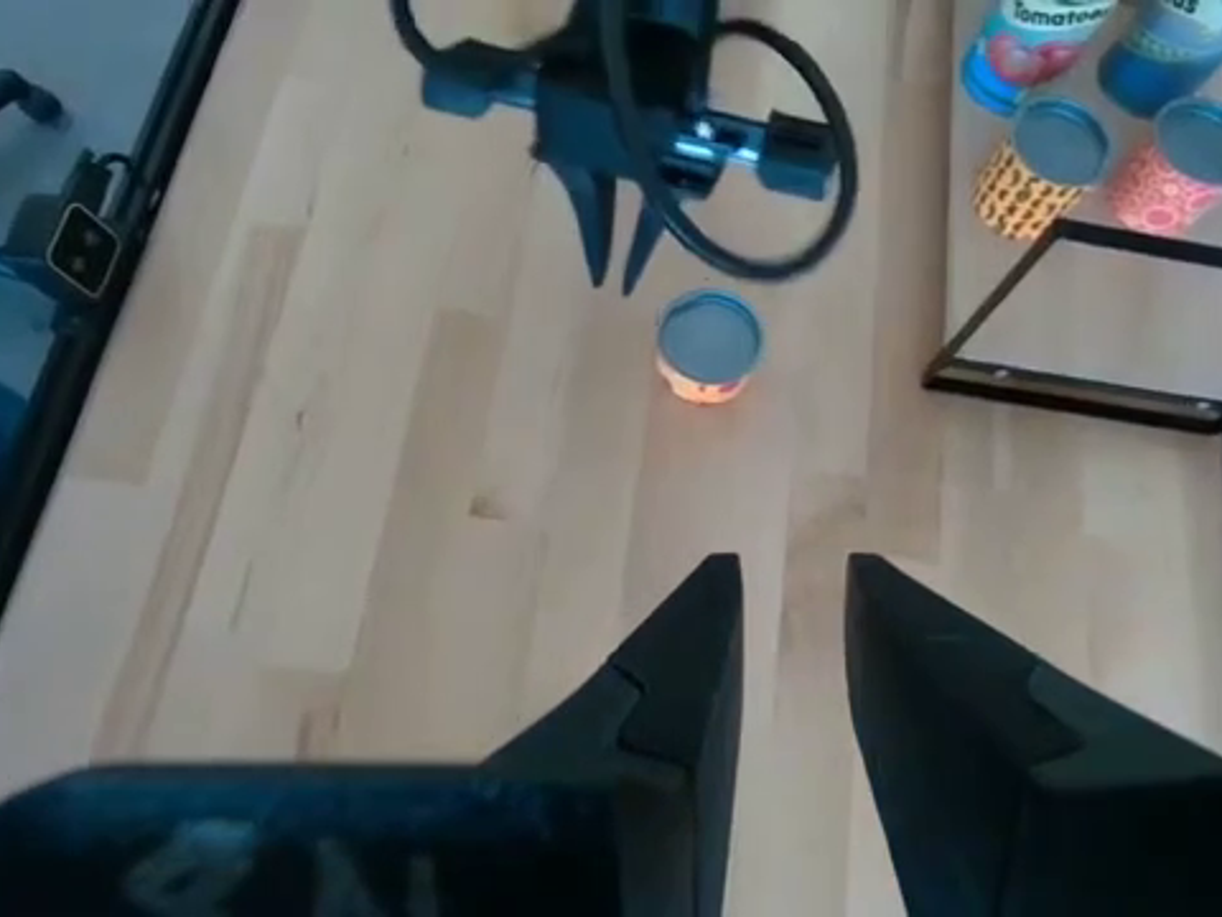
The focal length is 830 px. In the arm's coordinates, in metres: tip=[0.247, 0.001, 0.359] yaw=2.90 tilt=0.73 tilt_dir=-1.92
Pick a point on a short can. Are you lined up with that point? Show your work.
Short can: pixel (711, 345)
Spot straight below the gripper: (648, 728)
Offset right in the picture ≈ 0.030 m
Offset up in the picture ≈ 0.220 m
Picture right, in the arm's axes = (cos(yaw), sin(yaw)) = (cos(2.90), sin(2.90)) = (-0.971, 0.239)
Picture up, in the arm's axes = (-sin(yaw), cos(yaw)) = (-0.239, -0.971)
Move = offset right · picture right + offset up · picture up = 0.030 · (-0.971, 0.239) + 0.220 · (-0.239, -0.971) = (-0.082, -0.206) m
Target = tip + move = (0.247, 0.001) + (-0.082, -0.206) = (0.165, -0.205) m
Length of the move = √((-0.082)² + (-0.206)²) = 0.222 m
Lined up (within 0.02 m)? 0.222 ≥ 0.02, so no
